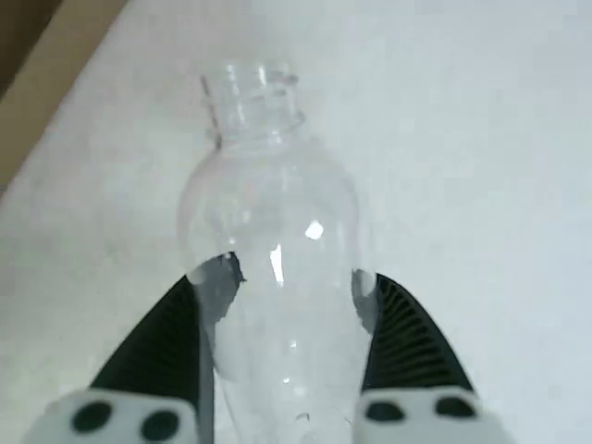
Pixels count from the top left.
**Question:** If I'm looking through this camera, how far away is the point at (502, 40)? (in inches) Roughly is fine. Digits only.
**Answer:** 8

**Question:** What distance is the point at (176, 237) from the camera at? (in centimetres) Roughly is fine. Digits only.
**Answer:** 18

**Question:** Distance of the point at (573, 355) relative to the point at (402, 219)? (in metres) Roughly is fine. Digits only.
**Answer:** 0.14

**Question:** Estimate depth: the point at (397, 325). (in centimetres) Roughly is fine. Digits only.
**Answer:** 10

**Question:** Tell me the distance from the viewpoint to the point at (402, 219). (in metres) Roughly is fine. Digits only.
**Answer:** 0.20

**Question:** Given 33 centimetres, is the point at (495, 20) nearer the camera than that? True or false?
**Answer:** true

